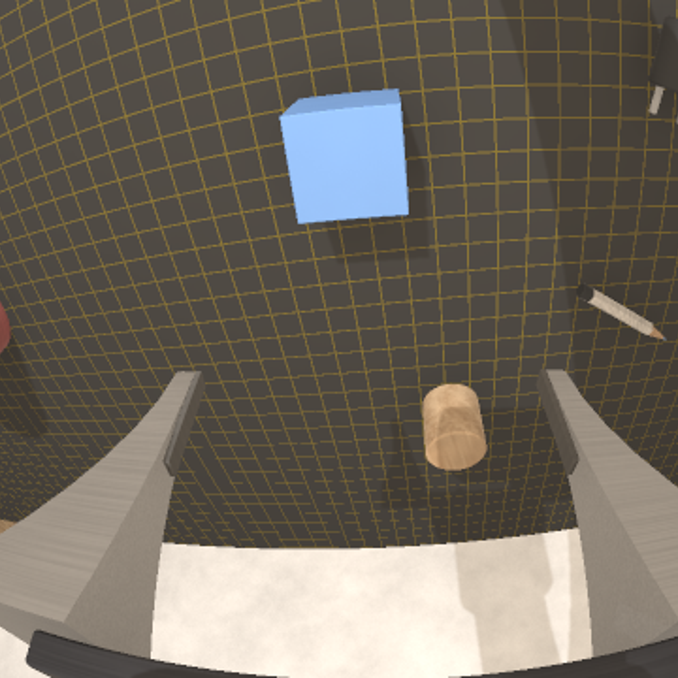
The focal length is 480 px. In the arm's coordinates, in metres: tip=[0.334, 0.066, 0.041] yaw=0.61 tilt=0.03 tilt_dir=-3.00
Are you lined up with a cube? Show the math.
Cube: pixel (347, 157)
Spot straight below the gripper: (378, 180)
Gap right in the picture ≈ -0.013 m
Gap up in the picture ≈ 0.010 m
Picture right, in the arm's axes = (cos(yaw), sin(yaw)) = (cos(0.61), sin(0.61)) = (0.820, 0.573)
Picture up, in the arm's axes = (-sin(yaw), cos(yaw)) = (-0.573, 0.820)
Move = gap right × picture right + gap up × picture up = -0.013 × (0.820, 0.573) + 0.010 × (-0.573, 0.820) = (-0.016, 0.001) m
Target = tip + move = (0.334, 0.066) + (-0.016, 0.001) = (0.318, 0.067) m
Length of the move = √((-0.016)² + 0.001²) = 0.016 m
Lined up (within 0.02 m)? 0.016 < 0.02, so yes
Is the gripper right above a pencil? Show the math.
Pencil: pixel (616, 311)
Spot straight below the gripper: (378, 180)
Gap right in the picture ≈ 0.153 m
Gap up in the picture ≈ -0.092 m
Picture right, in the arm's axes = (cos(yaw), sin(yaw)) = (cos(0.61), sin(0.61)) = (0.820, 0.573)
Picture up, in the arm's axes = (-sin(yaw), cos(yaw)) = (-0.573, 0.820)
Move = gap right × picture right + gap up × picture up = 0.153 × (0.820, 0.573) + (-0.092) × (-0.573, 0.820) = (0.178, 0.012) m
Target = tip + move = (0.334, 0.066) + (0.178, 0.012) = (0.512, 0.078) m
Length of the move = √(0.178² + 0.012²) = 0.178 m
Lined up (within 0.02 m)? 0.178 ≥ 0.02, so no
